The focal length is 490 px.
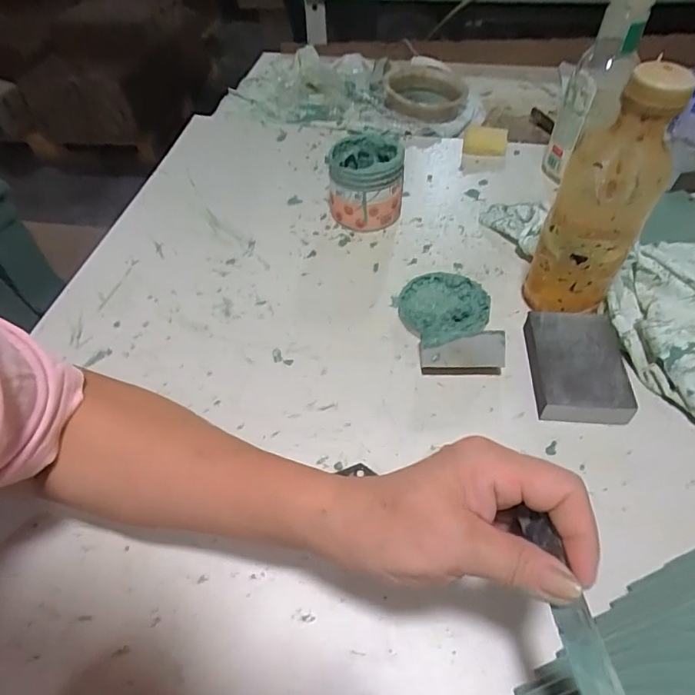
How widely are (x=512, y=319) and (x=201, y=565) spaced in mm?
337

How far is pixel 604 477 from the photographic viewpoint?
36.7 cm

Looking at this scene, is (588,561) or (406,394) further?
(406,394)

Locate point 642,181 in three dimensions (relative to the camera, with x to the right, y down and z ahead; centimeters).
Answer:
(20.9, -11.8, 35.0)

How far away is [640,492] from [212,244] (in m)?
0.464

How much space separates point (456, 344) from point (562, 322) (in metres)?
0.102

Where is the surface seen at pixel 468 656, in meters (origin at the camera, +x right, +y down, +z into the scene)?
(0.073, 0.186, 0.299)

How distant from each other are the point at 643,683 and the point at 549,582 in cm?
4.9

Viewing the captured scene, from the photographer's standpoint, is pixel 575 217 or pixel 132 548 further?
pixel 575 217

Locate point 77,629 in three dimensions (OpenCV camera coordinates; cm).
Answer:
(-17.1, 17.8, 31.3)

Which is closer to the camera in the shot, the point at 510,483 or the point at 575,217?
the point at 510,483

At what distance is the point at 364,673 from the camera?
0.965 ft

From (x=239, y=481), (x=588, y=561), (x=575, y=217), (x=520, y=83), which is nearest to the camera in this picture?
(x=588, y=561)

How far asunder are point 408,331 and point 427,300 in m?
0.042

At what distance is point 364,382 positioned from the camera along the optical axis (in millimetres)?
426

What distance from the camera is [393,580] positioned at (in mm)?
229

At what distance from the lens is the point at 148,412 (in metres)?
0.304

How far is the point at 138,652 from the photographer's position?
0.998ft

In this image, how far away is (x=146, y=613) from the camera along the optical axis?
318 millimetres

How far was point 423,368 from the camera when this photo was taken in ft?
1.411

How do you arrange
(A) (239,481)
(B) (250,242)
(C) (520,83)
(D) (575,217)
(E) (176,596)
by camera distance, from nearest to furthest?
1. (A) (239,481)
2. (E) (176,596)
3. (D) (575,217)
4. (B) (250,242)
5. (C) (520,83)

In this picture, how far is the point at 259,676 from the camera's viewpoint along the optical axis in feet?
0.969

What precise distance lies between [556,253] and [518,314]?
77 millimetres
